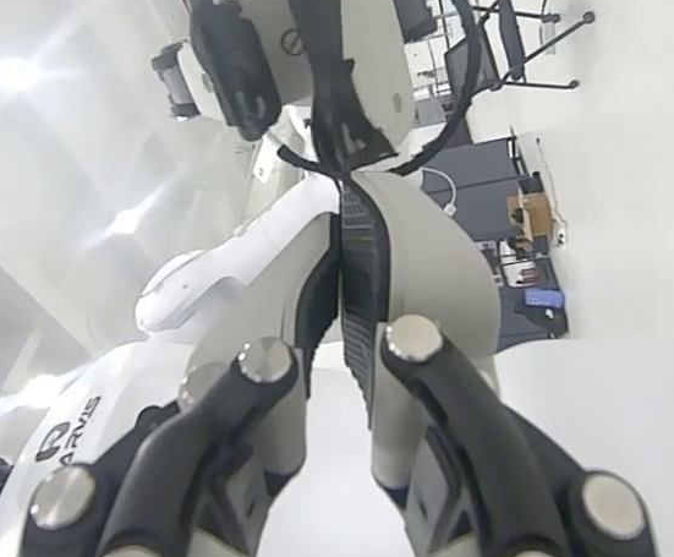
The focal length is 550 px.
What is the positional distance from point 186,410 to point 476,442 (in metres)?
0.042

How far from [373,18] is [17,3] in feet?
19.156

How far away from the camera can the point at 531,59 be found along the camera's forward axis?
3.160 metres

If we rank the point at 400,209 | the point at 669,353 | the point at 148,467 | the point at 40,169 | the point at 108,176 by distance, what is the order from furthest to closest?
1. the point at 108,176
2. the point at 40,169
3. the point at 669,353
4. the point at 400,209
5. the point at 148,467

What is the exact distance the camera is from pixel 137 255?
18.626 ft

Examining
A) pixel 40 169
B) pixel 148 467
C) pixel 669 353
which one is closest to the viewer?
pixel 148 467

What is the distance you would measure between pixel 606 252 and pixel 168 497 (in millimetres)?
3436

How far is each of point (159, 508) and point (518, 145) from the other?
4.823m

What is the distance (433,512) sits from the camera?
0.274ft

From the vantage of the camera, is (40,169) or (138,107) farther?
(138,107)

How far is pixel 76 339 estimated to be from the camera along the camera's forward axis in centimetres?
503.1

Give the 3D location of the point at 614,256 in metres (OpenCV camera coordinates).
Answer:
(1.517, -0.141, 2.970)

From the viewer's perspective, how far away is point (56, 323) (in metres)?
4.887

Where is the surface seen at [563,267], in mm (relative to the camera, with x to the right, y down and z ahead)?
(1749, -116, 4219)

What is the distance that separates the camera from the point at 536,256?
4504 mm

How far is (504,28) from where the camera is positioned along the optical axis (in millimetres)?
3047

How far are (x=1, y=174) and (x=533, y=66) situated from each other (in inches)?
168.55

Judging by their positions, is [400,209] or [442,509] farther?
[400,209]

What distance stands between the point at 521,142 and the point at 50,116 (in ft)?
13.889

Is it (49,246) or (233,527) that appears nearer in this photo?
(233,527)

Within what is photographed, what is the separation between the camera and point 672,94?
1936 millimetres

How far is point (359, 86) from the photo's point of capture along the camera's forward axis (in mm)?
171

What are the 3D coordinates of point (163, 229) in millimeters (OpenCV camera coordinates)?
(-1906, -582, 5984)
